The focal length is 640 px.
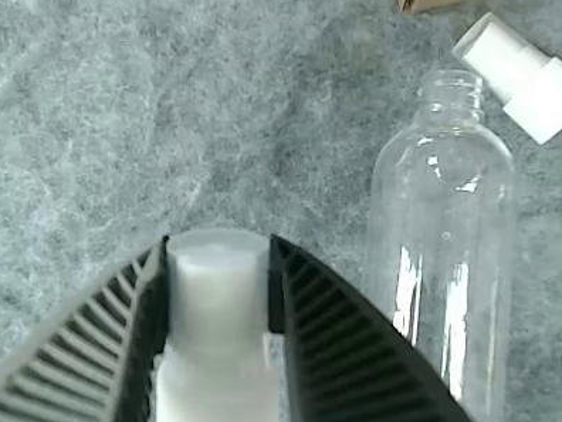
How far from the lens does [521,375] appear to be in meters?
0.20

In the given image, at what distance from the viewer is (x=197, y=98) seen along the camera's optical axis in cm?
21.1

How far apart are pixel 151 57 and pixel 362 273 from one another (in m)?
0.10

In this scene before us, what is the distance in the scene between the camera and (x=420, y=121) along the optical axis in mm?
205

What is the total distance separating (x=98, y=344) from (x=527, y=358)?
0.14 metres

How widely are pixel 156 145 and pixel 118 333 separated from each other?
11.5cm

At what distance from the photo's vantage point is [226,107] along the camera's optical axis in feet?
0.69

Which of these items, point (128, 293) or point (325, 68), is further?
point (325, 68)

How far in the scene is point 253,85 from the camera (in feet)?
0.69

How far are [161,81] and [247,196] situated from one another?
4.9 centimetres

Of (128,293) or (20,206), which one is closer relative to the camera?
(128,293)

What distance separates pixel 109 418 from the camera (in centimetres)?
8.8

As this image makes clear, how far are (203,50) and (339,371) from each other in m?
0.14

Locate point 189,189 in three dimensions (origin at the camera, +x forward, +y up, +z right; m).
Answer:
(0.209, 0.007, -0.030)

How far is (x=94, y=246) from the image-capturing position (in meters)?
0.21

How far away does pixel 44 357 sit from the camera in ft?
0.32

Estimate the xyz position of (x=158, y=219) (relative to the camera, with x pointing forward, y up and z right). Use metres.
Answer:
(0.209, -0.003, -0.040)

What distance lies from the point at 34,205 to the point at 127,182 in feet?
0.11

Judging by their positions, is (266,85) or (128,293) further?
(266,85)

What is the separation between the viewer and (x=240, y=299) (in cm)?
12.2

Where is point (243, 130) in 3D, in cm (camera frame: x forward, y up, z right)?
(20.9, 2.7, -1.2)
